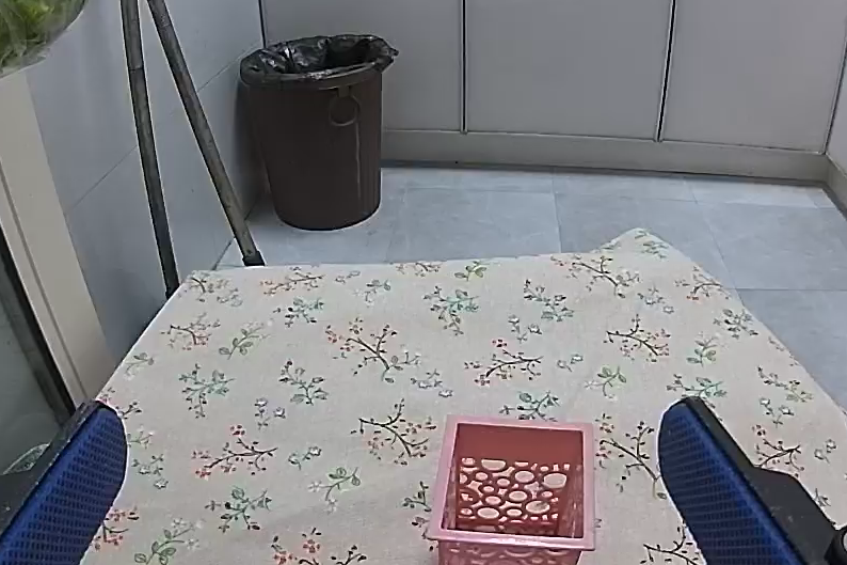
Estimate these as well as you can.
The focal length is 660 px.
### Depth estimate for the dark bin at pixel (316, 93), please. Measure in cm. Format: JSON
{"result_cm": 104.1}

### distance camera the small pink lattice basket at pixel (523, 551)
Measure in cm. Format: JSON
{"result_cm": 27.7}

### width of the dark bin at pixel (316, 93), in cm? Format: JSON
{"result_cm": 22.2}

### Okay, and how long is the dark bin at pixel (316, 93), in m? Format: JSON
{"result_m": 0.363}

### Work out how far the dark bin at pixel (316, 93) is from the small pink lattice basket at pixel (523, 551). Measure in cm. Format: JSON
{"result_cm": 86.7}

